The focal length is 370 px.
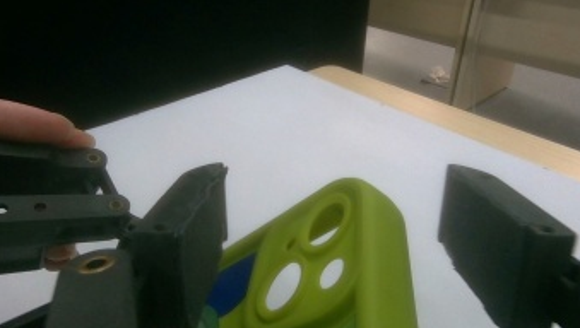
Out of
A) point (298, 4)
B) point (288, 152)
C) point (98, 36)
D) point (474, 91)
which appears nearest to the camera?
point (288, 152)

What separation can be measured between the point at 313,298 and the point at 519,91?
225.4 centimetres

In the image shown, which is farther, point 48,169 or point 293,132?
point 293,132

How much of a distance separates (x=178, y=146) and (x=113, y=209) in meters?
0.279

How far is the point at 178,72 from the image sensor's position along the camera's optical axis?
41.61 inches

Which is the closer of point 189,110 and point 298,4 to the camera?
point 189,110

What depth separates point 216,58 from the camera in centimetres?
114.6

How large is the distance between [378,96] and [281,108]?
0.506 feet

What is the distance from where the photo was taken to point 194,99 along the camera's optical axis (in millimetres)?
504

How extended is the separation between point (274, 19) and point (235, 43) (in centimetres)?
19.4

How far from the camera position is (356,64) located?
1436 millimetres

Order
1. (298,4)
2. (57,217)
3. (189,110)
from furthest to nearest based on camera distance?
1. (298,4)
2. (189,110)
3. (57,217)

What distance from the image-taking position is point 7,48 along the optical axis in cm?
73.5

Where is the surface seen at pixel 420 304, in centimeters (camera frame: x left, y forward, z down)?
(-8.4, 23.8, 9.2)

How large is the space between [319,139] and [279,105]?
97 millimetres

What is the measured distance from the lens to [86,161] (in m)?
0.141

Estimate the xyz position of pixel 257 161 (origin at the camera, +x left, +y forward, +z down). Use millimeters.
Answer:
(33, 381, -3)

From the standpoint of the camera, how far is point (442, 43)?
5.389 ft

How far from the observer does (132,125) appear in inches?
17.81

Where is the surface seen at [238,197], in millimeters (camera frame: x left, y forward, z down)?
(46, 335, 30)

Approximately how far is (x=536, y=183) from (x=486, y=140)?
10.4 centimetres

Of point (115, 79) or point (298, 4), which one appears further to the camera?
point (298, 4)

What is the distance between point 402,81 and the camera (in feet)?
6.888
